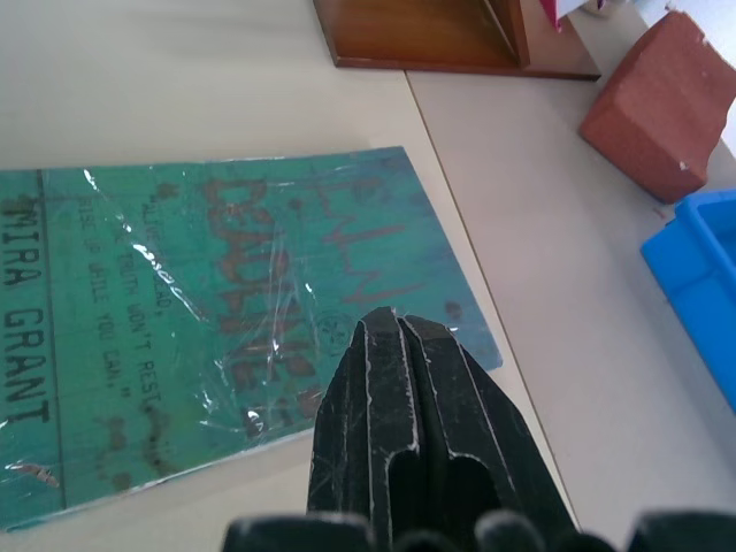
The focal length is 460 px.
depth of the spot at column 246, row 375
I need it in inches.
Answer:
8.6 in
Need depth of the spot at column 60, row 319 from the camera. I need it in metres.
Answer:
0.197 m
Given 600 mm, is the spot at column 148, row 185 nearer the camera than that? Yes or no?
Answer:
Yes
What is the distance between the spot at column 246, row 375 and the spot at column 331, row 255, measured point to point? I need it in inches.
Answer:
3.3 in
